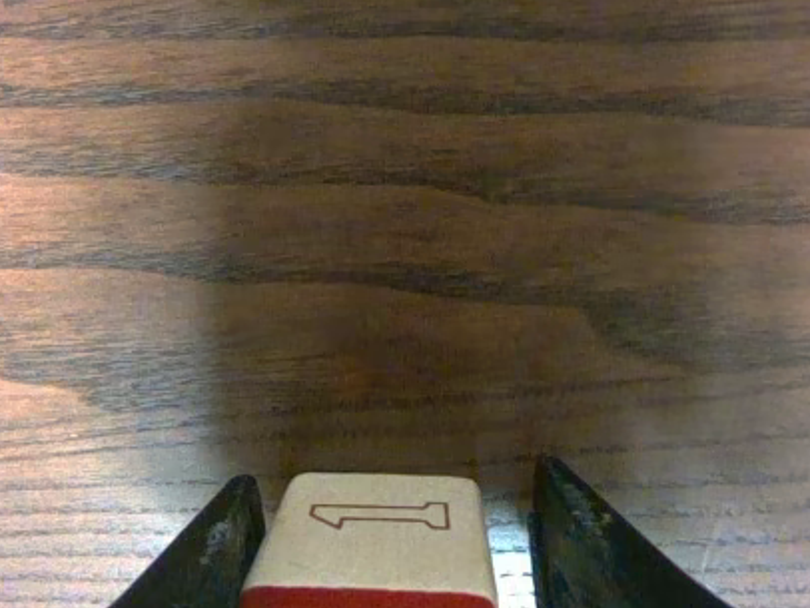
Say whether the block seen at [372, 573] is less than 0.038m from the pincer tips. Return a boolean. True
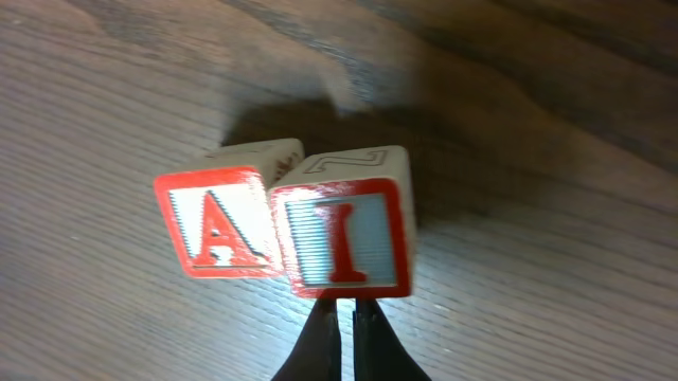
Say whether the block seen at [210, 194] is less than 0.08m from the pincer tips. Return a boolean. True
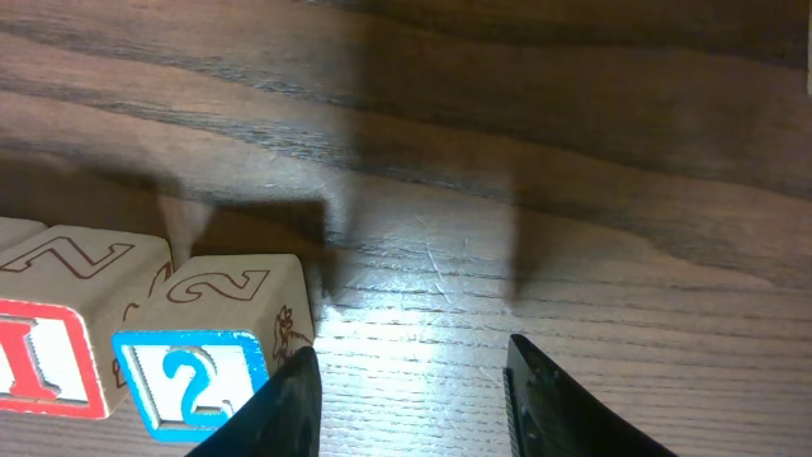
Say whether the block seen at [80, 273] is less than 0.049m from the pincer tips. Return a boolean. False
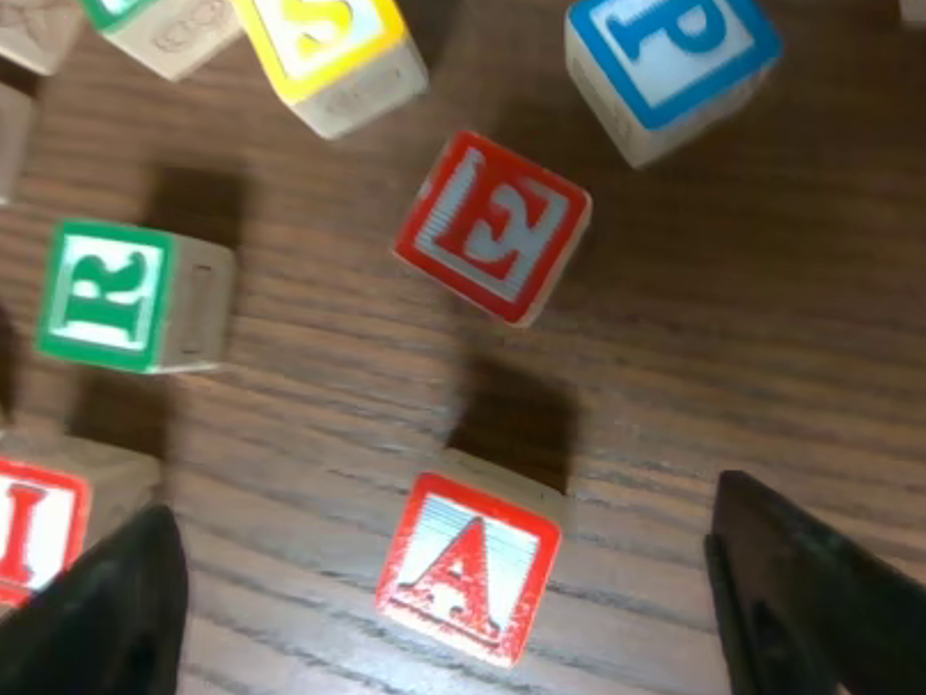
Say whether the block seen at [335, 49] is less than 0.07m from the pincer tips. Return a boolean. False
